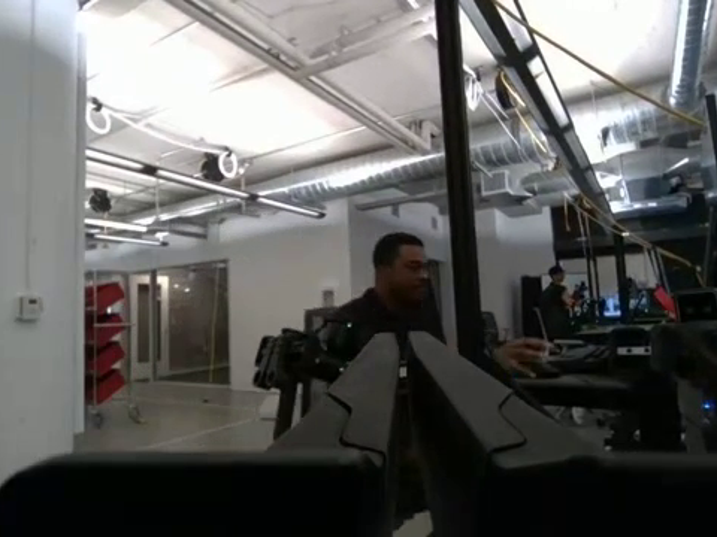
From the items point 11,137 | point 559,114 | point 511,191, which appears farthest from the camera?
point 511,191

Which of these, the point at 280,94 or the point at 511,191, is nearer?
the point at 280,94

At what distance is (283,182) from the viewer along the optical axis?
209.50 inches

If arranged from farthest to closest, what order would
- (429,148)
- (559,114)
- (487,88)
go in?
(429,148)
(487,88)
(559,114)

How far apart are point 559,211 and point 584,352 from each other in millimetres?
4682

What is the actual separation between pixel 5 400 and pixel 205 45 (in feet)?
8.699

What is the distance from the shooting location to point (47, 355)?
7.043 feet

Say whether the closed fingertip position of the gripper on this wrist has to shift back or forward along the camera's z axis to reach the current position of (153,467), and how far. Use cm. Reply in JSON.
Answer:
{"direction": "back", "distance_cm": 7.4}

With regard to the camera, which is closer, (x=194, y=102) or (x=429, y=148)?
(x=194, y=102)

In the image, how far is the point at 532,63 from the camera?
264.4 cm

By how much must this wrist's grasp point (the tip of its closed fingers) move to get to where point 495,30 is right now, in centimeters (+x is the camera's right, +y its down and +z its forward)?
(63.8, -114.9, 219.1)

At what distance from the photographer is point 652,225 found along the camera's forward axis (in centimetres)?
536.3

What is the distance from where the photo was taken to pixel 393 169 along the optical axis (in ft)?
16.085

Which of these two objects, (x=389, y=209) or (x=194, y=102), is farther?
(x=389, y=209)

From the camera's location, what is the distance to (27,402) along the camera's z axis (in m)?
2.061

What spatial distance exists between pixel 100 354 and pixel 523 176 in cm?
451.7

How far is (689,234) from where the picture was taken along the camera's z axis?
5302 millimetres

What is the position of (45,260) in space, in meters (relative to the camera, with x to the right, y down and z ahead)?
(-1.430, -0.038, 2.190)

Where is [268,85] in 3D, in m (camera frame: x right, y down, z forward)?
(-0.741, -1.498, 3.968)

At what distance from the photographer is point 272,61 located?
335.2 centimetres

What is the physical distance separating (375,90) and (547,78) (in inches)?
60.57

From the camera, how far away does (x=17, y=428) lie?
2.024 metres

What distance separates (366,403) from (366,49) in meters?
3.618

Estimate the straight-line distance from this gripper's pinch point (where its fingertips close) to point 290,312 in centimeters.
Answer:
531.8

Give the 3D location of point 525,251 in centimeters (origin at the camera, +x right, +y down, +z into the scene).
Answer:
(186.9, -19.3, 546.9)

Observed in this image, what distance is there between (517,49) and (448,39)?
5.887 ft

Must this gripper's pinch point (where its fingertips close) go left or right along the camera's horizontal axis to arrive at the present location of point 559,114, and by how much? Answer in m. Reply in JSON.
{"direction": "right", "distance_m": 1.397}
